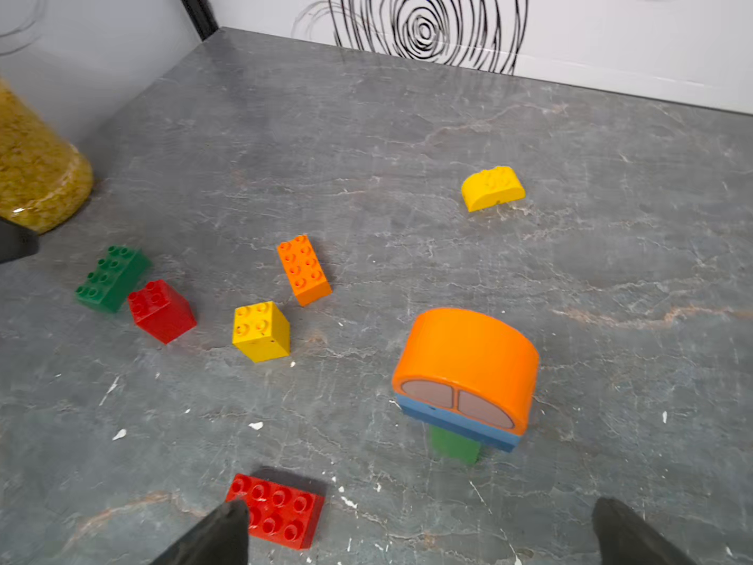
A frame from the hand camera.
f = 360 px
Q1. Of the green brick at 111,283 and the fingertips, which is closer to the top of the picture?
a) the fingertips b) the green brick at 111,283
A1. b

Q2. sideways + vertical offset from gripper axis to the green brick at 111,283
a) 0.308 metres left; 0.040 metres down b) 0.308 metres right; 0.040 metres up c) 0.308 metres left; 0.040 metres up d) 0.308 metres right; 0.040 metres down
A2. a

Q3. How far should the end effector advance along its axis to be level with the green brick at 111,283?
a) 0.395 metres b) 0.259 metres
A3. b

